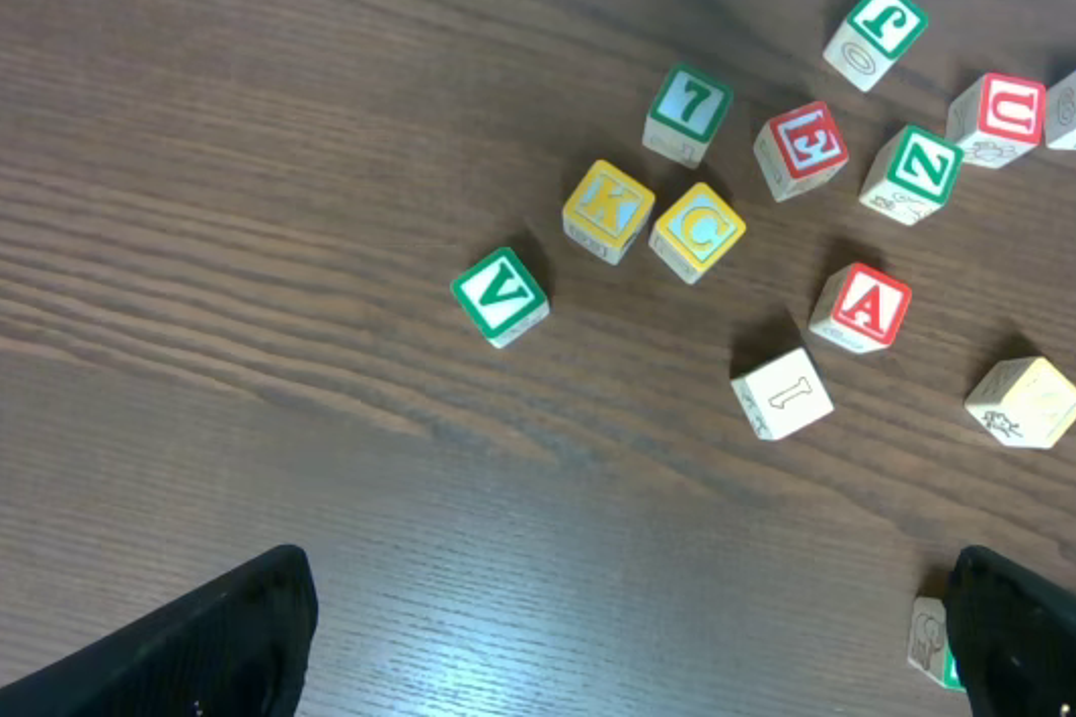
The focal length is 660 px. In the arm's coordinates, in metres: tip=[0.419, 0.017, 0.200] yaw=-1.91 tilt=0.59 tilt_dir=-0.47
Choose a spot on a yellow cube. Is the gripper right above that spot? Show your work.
Yellow cube: at (698, 229)
Spot straight below the gripper: (583, 488)
Gap right in the picture ≈ 0.046 m
Gap up in the picture ≈ 0.112 m
Picture right, in the arm's axes = (cos(yaw), sin(yaw)) = (cos(-1.91), sin(-1.91)) = (-0.333, -0.943)
Picture up, in the arm's axes = (-sin(yaw), cos(yaw)) = (0.943, -0.333)
Move = gap right × picture right + gap up × picture up = 0.046 × (-0.333, -0.943) + 0.112 × (0.943, -0.333) = (0.090, -0.081) m
Goal = tip + move = (0.419, 0.017) + (0.090, -0.081) = (0.509, -0.064) m
Length of the move = √(0.090² + (-0.081)²) = 0.121 m
Lined up (within 0.02 m)? 0.121 ≥ 0.02, so no
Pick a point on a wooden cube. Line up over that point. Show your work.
Wooden cube: at (1028, 404)
Spot straight below the gripper: (583, 488)
Gap right in the picture ≈ 0.191 m
Gap up in the picture ≈ 0.038 m
Picture right, in the arm's axes = (cos(yaw), sin(yaw)) = (cos(-1.91), sin(-1.91)) = (-0.333, -0.943)
Picture up, in the arm's axes = (-sin(yaw), cos(yaw)) = (0.943, -0.333)
Move = gap right × picture right + gap up × picture up = 0.191 × (-0.333, -0.943) + 0.038 × (0.943, -0.333) = (-0.028, -0.193) m
Goal = tip + move = (0.419, 0.017) + (-0.028, -0.193) = (0.391, -0.176) m
Length of the move = √((-0.028)² + (-0.193)²) = 0.195 m
Lined up before moving (within 0.02 m)? 0.195 ≥ 0.02, so no
